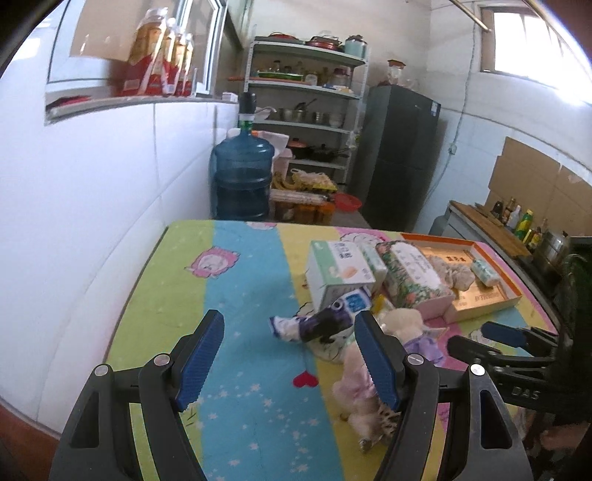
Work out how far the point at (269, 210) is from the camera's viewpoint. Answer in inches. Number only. 43.1
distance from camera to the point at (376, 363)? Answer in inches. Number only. 3.3
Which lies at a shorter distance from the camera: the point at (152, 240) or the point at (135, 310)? point at (135, 310)
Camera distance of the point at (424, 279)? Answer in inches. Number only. 11.4
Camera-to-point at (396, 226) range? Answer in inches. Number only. 87.9
